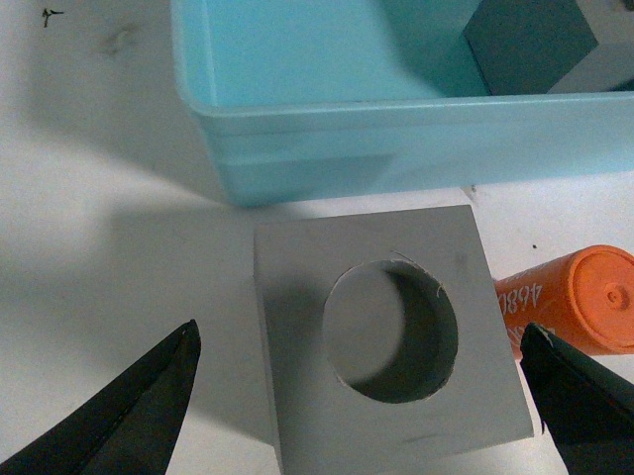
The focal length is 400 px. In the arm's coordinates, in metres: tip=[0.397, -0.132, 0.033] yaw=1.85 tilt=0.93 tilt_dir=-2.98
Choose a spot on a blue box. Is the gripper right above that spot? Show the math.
Blue box: pixel (396, 119)
Spot straight below the gripper: (325, 345)
Gap right in the image ~ 0.022 m
Gap up in the image ~ 0.081 m
Image right, in the arm's axes = (cos(yaw), sin(yaw)) = (cos(1.85), sin(1.85)) = (-0.276, 0.961)
Image up, in the arm's axes = (-sin(yaw), cos(yaw)) = (-0.961, -0.276)
Move = gap right * image right + gap up * image up = 0.022 * (-0.276, 0.961) + 0.081 * (-0.961, -0.276) = (-0.084, -0.001) m
New position = tip + move = (0.397, -0.132) + (-0.084, -0.001) = (0.313, -0.133) m
Length of the move = sqrt((-0.084)**2 + (-0.001)**2) = 0.084 m
Lined up (within 0.02 m)? 0.084 >= 0.02, so no
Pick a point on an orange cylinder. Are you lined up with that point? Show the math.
Orange cylinder: pixel (580, 312)
Spot straight below the gripper: (325, 345)
Gap right in the image ~ 0.104 m
Gap up in the image ~ 0.017 m
Image right, in the arm's axes = (cos(yaw), sin(yaw)) = (cos(1.85), sin(1.85)) = (-0.276, 0.961)
Image up, in the arm's axes = (-sin(yaw), cos(yaw)) = (-0.961, -0.276)
Move = gap right * image right + gap up * image up = 0.104 * (-0.276, 0.961) + 0.017 * (-0.961, -0.276) = (-0.045, 0.095) m
New position = tip + move = (0.397, -0.132) + (-0.045, 0.095) = (0.352, -0.037) m
Length of the move = sqrt((-0.045)**2 + 0.095**2) = 0.105 m
Lined up (within 0.02 m)? 0.105 >= 0.02, so no
